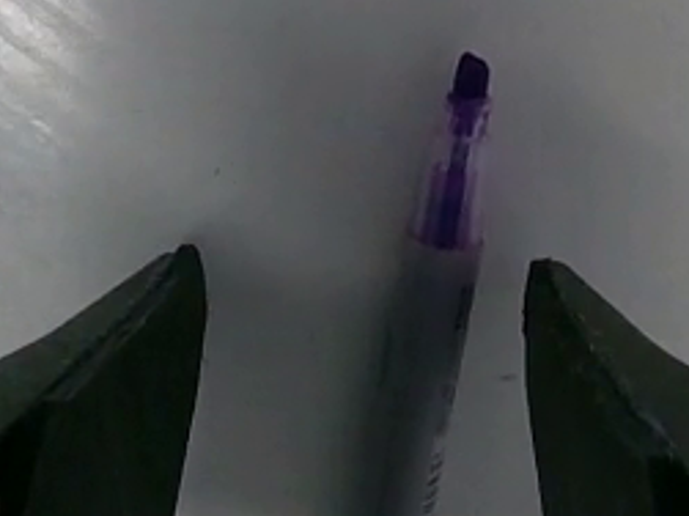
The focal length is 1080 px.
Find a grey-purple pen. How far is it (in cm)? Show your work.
Pixel: (424, 366)
Opposite edges: (383, 366), (456, 379)
Span in the image = √((456 - 383)² + (379 - 366)²) = 74 px
True span ≈ 1.1 cm
Depth = focal length · true span / span in the image = 1080 · 1.1 / 74 = 16.1 cm
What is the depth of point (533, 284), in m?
0.145
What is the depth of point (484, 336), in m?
0.159
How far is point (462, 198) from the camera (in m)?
0.150
